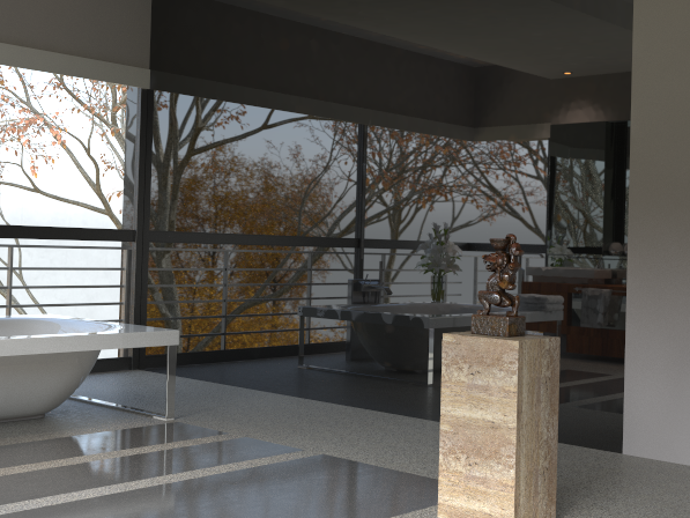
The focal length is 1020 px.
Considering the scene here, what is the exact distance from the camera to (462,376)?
3.78 metres

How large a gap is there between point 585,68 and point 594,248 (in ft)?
3.10

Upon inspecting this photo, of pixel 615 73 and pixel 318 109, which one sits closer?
pixel 615 73

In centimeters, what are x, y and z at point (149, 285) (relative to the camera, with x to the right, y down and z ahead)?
(-150, 20, 784)

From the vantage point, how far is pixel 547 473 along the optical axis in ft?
12.5

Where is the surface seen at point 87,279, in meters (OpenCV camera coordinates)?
(-2.40, 0.19, 9.48)

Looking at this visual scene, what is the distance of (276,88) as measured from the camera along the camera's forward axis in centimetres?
695

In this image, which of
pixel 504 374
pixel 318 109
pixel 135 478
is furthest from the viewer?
pixel 318 109

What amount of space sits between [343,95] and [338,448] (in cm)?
243

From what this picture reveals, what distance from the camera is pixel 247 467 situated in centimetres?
463

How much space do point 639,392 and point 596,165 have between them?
3.86 feet

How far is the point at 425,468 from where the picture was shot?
475 centimetres

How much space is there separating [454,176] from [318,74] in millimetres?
1310

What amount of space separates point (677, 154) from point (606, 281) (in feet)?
2.42

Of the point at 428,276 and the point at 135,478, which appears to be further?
the point at 428,276

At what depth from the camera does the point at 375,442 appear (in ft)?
17.5

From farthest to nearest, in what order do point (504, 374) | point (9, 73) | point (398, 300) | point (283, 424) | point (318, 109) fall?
point (9, 73)
point (318, 109)
point (398, 300)
point (283, 424)
point (504, 374)

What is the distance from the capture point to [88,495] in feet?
13.2

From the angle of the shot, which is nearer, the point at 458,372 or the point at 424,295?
the point at 458,372

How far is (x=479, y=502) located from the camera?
3.73m

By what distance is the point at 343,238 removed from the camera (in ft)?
21.4

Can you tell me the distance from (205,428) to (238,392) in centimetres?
136

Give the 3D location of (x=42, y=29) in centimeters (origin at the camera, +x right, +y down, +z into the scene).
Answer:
(-215, -163, 716)
